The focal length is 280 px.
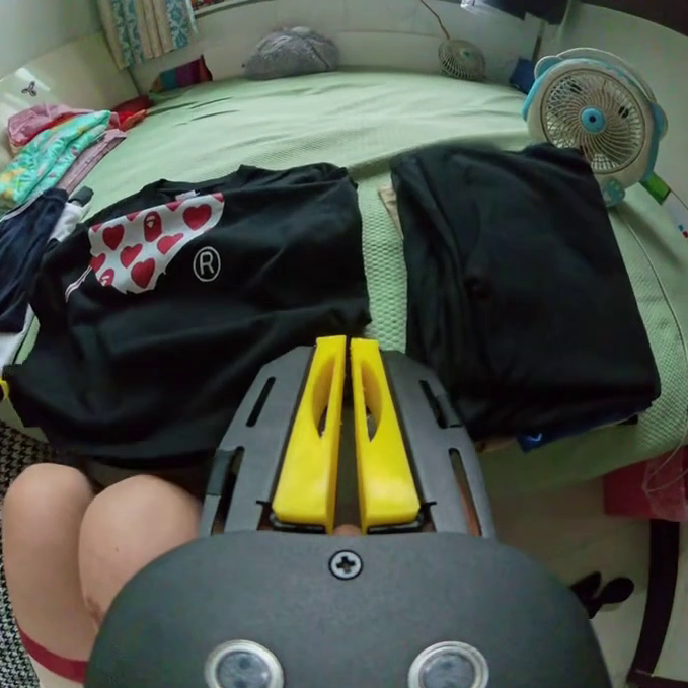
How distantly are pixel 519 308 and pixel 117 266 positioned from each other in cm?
42.5

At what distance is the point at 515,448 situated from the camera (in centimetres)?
20.4

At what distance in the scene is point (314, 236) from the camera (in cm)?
26.6

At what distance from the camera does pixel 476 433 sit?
15.7cm

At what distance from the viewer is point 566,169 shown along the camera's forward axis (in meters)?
0.229

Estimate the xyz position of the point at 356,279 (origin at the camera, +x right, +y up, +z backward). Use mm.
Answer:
(12, 64, -276)

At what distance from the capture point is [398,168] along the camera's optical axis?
266 millimetres

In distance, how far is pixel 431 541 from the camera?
0.046 meters

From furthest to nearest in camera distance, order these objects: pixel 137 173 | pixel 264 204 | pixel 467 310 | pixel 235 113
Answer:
pixel 235 113 > pixel 137 173 > pixel 264 204 > pixel 467 310

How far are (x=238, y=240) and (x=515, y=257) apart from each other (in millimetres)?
259

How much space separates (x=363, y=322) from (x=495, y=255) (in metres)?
0.122

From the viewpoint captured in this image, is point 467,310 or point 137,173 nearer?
point 467,310

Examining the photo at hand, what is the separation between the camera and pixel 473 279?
171 mm

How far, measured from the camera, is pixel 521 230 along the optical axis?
0.205 m

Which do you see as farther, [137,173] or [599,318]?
[137,173]

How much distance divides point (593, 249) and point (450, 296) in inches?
7.24

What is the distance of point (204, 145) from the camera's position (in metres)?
0.481

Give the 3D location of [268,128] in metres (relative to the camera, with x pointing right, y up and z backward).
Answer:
(-0.167, 0.458, -0.496)

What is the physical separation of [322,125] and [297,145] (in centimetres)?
11.2

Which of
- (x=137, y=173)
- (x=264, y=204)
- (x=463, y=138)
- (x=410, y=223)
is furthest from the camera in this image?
(x=137, y=173)

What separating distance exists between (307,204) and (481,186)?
7.50 inches

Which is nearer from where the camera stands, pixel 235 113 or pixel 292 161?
pixel 292 161

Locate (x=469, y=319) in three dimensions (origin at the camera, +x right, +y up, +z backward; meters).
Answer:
(0.079, 0.016, -0.168)
